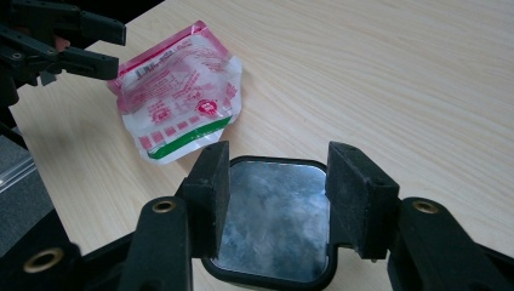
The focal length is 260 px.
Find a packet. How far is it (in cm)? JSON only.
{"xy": [176, 87], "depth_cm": 31.2}
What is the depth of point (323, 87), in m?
0.308
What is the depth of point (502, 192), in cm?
21.8
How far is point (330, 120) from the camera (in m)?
0.282
